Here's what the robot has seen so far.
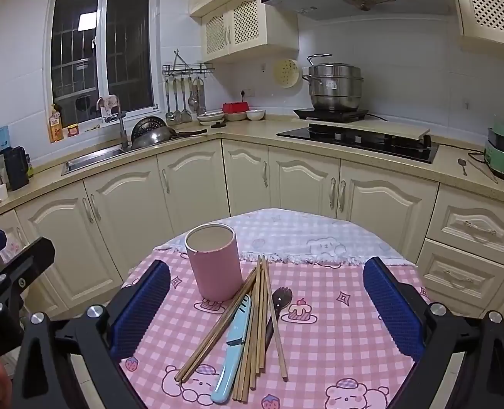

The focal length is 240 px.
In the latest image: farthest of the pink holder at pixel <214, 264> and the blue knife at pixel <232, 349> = pink holder
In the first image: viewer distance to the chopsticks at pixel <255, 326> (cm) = 32.0
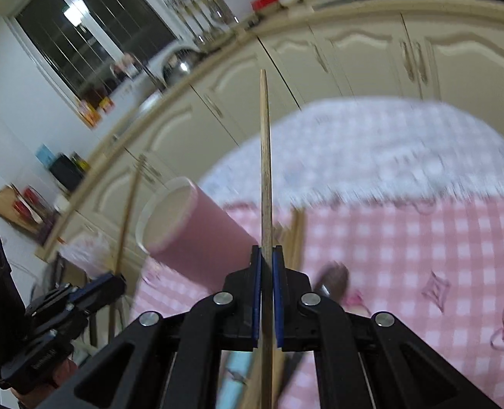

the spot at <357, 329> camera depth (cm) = 6.8
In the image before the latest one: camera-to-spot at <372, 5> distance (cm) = 75.4
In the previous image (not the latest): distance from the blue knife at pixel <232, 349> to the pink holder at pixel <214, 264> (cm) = 12.8
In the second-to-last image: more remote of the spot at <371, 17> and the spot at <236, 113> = spot at <236, 113>
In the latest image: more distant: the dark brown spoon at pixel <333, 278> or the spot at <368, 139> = spot at <368, 139>
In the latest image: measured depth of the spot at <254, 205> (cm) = 31.5
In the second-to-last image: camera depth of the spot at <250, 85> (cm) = 185.1
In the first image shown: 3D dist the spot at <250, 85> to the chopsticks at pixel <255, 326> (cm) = 193.9
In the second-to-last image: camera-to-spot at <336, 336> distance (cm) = 29.2
